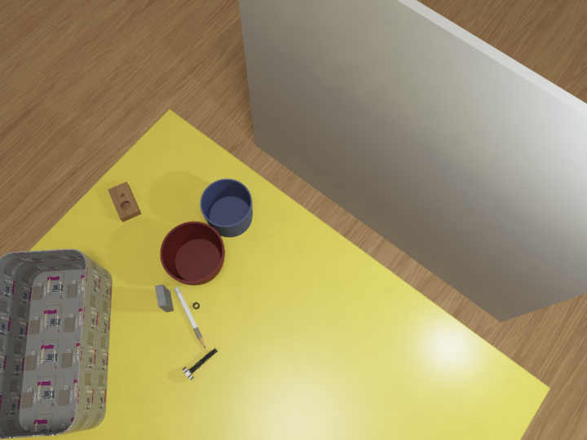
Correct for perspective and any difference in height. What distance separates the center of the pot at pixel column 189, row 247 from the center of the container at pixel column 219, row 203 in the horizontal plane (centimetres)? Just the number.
11.9
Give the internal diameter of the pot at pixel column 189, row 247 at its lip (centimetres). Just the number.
11.7
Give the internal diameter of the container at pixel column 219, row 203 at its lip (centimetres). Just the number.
9.8
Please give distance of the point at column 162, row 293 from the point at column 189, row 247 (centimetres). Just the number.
13.4
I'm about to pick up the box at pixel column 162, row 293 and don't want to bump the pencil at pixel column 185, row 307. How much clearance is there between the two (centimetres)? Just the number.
0.9
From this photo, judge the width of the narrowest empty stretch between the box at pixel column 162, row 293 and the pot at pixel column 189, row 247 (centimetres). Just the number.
2.1
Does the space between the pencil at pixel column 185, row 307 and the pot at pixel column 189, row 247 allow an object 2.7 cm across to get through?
No
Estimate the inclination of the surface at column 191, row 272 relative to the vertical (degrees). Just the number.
90
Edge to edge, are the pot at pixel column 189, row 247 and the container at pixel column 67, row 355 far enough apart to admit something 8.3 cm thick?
Yes
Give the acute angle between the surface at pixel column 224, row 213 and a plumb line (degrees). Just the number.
90
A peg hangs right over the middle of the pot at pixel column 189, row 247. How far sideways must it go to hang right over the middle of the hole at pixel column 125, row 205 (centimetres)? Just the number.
19.7
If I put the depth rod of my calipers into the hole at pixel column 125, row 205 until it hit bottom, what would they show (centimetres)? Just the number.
1.3
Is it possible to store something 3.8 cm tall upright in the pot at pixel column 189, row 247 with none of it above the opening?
Yes
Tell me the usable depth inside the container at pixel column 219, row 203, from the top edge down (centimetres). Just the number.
8.2
